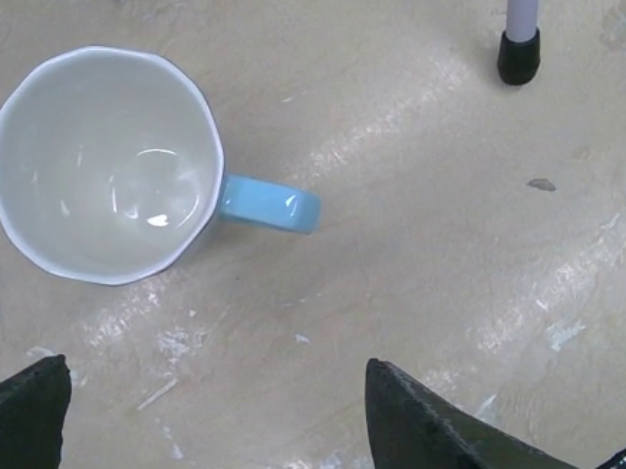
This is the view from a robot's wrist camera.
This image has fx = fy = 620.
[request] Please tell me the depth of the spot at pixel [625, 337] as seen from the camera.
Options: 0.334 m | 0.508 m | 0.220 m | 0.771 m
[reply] 0.334 m
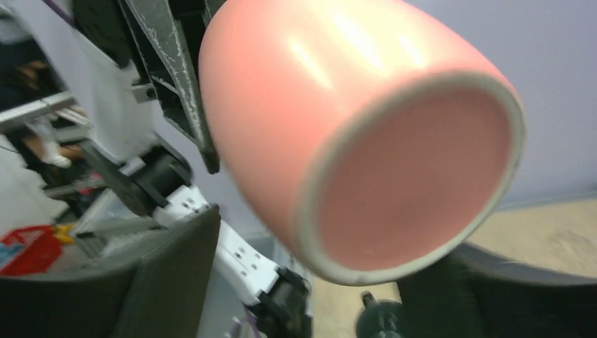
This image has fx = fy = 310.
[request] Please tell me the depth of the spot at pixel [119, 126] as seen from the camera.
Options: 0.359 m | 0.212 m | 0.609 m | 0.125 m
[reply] 0.359 m
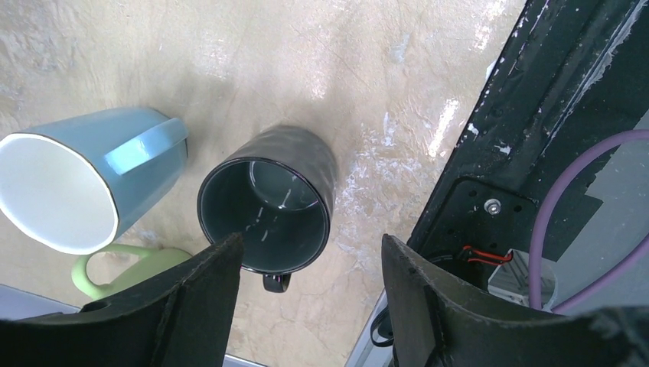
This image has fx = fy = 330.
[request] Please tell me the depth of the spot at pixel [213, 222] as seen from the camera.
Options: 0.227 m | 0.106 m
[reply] 0.227 m
